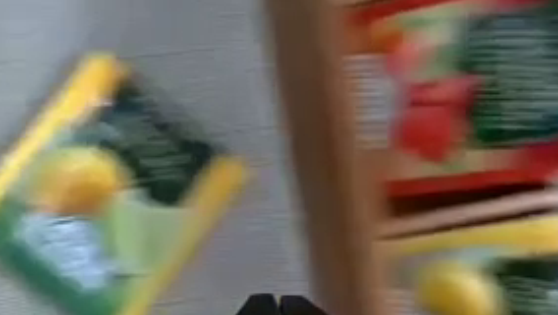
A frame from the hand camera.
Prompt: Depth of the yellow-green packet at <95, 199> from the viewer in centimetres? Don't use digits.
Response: twenty-one centimetres

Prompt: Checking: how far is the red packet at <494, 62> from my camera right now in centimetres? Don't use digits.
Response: twenty-one centimetres

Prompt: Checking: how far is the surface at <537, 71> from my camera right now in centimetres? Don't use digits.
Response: twenty centimetres

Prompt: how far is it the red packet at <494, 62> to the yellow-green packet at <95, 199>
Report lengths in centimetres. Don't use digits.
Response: thirteen centimetres

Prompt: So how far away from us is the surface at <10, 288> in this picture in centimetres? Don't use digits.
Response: twenty centimetres

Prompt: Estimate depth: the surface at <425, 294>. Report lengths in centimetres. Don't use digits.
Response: nineteen centimetres

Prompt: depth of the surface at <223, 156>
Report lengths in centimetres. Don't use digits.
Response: twenty-three centimetres

